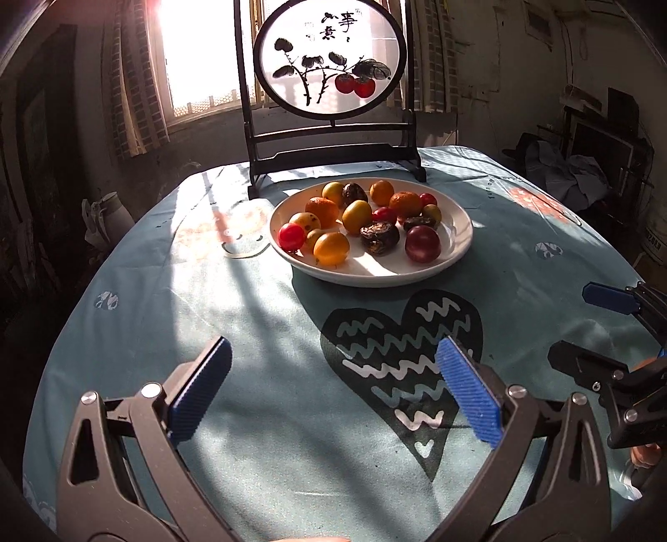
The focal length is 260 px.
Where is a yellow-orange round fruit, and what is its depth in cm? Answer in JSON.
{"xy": [331, 249], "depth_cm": 25.4}
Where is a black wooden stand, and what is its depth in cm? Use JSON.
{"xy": [329, 58], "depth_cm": 37.9}
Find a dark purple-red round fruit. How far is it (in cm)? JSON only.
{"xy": [422, 243], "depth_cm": 24.7}
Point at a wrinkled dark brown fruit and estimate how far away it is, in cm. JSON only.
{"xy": [379, 237], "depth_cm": 27.5}
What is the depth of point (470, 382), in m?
0.077
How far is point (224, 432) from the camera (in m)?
0.143
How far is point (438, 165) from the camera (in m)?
0.556
